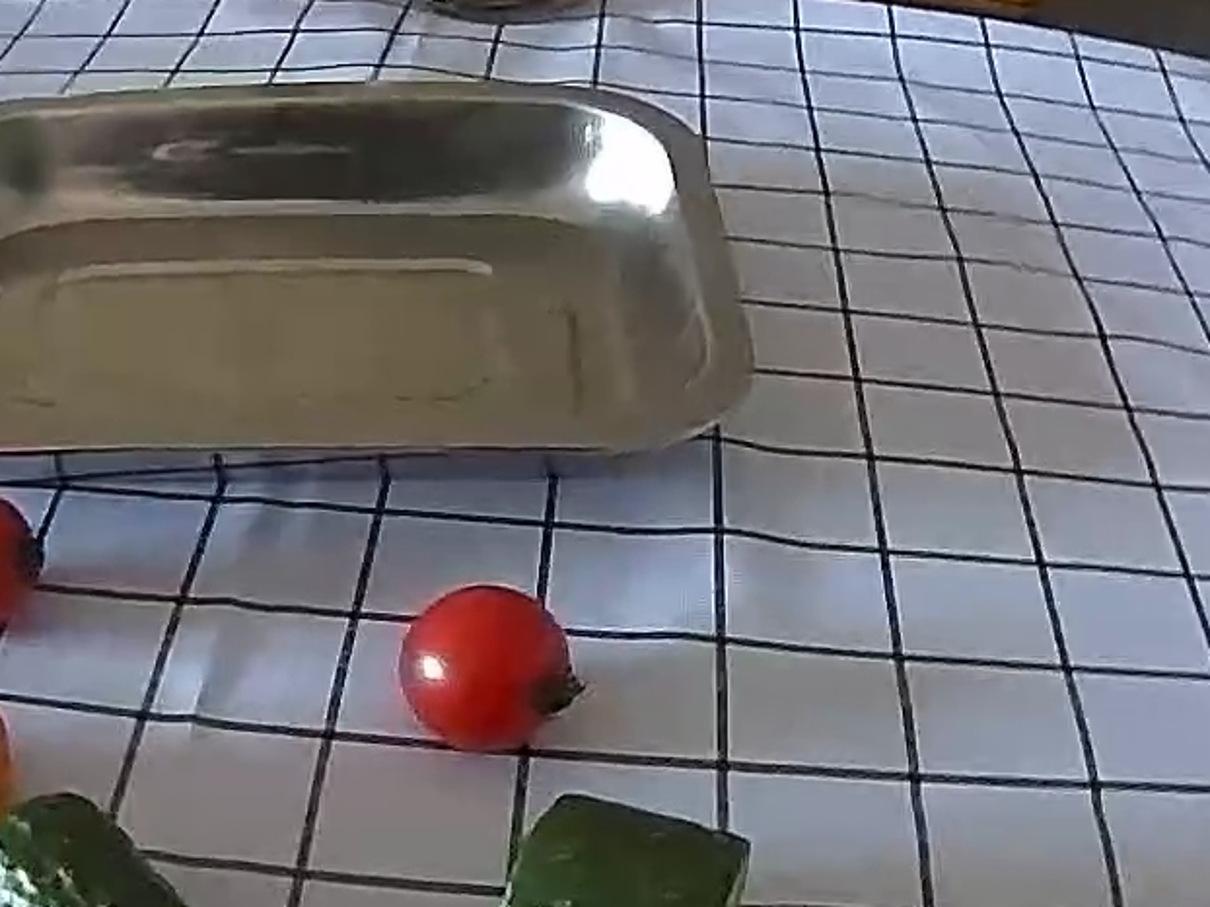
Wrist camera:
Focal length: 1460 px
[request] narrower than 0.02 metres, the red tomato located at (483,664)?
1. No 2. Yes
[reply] 1. No
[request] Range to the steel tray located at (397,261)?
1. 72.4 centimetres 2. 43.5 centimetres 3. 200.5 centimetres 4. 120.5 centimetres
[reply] 2. 43.5 centimetres
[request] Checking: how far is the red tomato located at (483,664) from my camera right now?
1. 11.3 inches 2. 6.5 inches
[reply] 1. 11.3 inches
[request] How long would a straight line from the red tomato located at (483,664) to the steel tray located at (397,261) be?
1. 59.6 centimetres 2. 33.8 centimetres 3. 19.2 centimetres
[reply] 3. 19.2 centimetres
